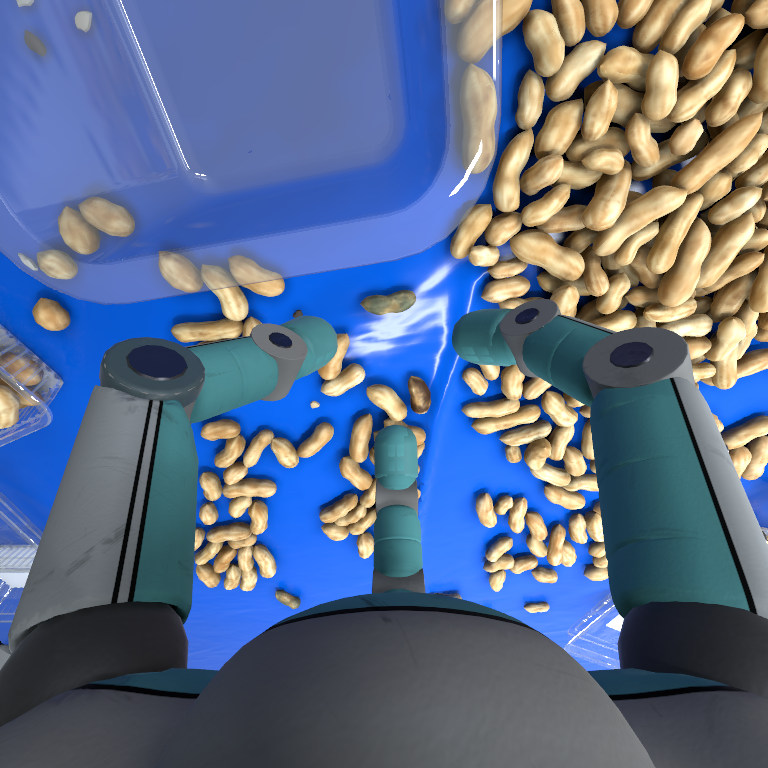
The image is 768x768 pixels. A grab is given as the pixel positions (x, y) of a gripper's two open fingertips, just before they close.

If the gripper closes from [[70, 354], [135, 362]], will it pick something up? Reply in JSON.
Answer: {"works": false, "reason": "misses"}

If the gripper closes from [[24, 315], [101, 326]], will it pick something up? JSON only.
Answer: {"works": true}

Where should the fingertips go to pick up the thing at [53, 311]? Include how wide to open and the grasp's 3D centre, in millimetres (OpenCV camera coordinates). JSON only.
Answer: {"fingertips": [[16, 299], [100, 319]], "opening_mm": 55, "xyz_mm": [-232, -53, 263]}

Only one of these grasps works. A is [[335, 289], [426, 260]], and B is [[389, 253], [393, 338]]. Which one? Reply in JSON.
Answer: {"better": "B", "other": "misses"}

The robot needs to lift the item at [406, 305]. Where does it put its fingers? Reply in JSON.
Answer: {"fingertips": [[383, 275], [392, 323]]}

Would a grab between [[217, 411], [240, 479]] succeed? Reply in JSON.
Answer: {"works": false, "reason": "blocked"}

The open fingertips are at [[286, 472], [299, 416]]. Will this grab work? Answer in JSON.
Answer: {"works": true}

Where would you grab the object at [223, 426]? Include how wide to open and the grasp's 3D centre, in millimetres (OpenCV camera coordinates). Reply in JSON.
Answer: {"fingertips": [[259, 421], [300, 464]], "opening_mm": 59, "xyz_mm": [-94, 54, 334]}

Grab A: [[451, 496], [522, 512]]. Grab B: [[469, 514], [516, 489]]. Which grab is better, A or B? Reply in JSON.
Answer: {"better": "B", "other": "blocked"}

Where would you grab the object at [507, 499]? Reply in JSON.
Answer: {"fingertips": [[467, 526], [516, 478]]}

